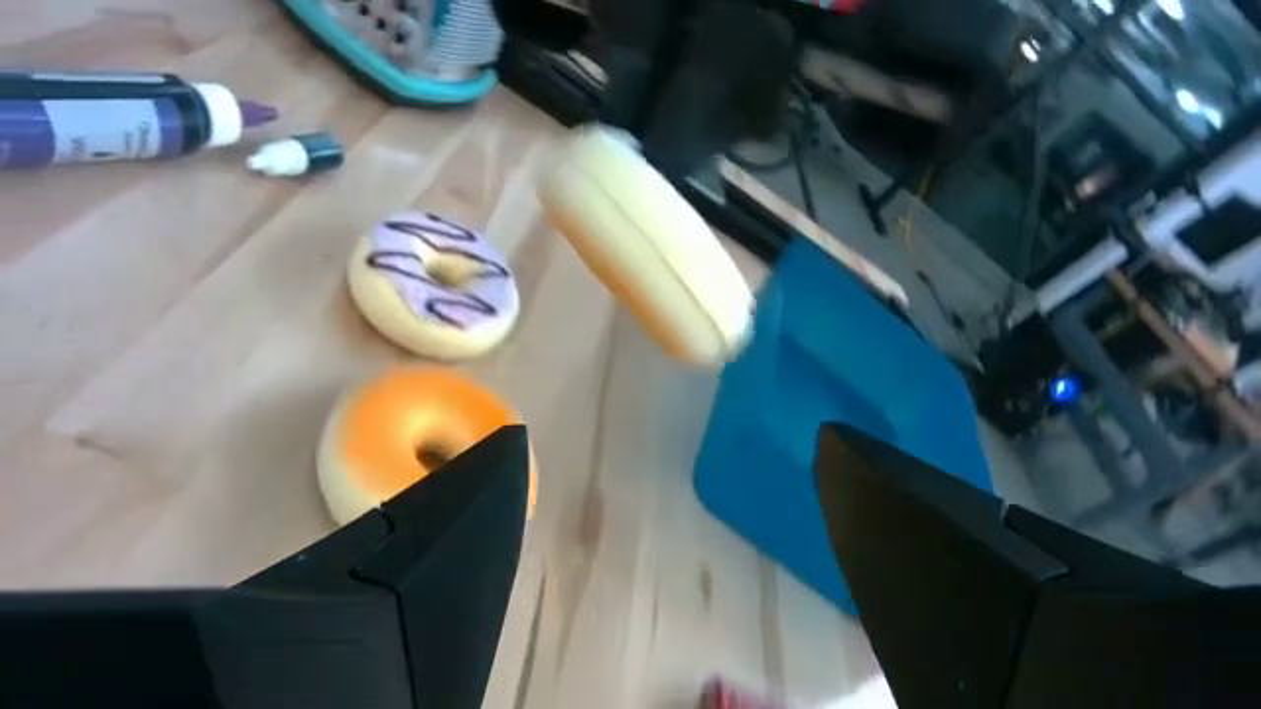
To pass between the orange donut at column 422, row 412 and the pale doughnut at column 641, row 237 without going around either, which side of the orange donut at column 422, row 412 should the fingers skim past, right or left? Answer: right
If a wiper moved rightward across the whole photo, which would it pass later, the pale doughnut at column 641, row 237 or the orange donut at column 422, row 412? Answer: the pale doughnut
